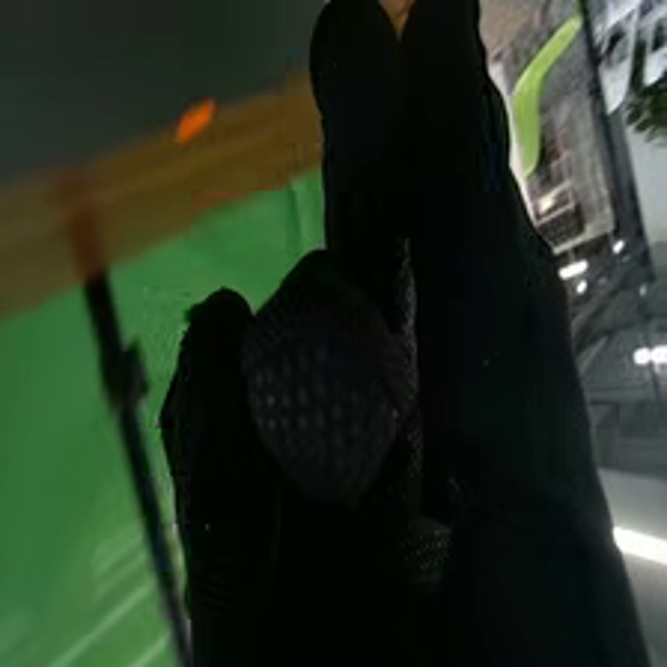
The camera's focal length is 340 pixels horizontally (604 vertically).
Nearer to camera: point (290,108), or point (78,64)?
point (78,64)
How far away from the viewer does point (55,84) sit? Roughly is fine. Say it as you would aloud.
fourteen centimetres
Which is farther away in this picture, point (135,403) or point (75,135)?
point (135,403)
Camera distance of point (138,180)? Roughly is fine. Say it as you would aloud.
twenty-two centimetres
